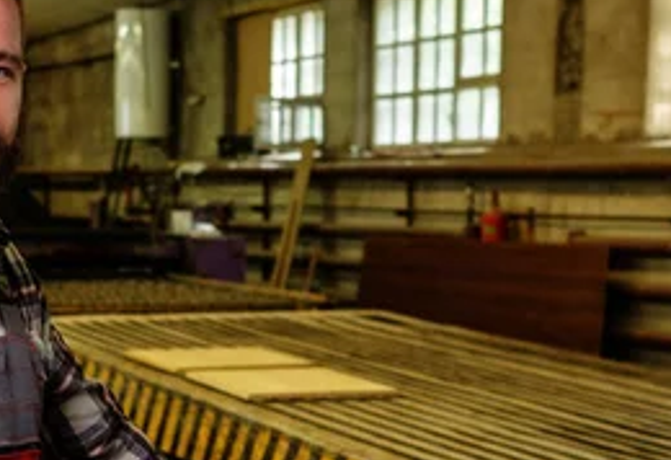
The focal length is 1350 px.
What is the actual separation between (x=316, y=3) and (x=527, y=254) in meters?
3.57

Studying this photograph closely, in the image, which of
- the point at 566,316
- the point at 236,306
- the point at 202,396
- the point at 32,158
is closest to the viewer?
the point at 202,396

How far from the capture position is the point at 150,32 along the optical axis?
12.4 meters

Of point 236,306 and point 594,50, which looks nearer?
point 236,306

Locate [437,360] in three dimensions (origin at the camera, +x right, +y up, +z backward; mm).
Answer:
(368, -472, -4901)

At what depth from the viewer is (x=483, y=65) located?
9.28 meters

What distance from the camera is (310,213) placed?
10995 mm

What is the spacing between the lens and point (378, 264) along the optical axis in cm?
955

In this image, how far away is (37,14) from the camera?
14.2 meters

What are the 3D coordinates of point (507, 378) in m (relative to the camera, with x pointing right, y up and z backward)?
(0.57, -0.49, -4.52)

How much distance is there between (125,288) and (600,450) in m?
4.66

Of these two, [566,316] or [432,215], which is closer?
[566,316]

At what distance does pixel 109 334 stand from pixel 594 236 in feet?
12.7

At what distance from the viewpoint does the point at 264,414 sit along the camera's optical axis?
3.49m

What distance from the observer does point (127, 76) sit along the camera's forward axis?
40.4 feet

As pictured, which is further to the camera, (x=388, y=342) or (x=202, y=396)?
(x=388, y=342)

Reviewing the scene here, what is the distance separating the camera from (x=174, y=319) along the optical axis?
6.00 metres

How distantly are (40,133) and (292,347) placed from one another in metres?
11.3

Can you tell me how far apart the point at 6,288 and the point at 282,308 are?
503 cm

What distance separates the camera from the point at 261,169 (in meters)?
11.3

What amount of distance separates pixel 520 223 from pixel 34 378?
7.35 m

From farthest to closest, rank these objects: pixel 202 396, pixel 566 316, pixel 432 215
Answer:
pixel 432 215 → pixel 566 316 → pixel 202 396

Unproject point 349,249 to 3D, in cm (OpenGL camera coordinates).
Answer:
(11, -15, -1056)
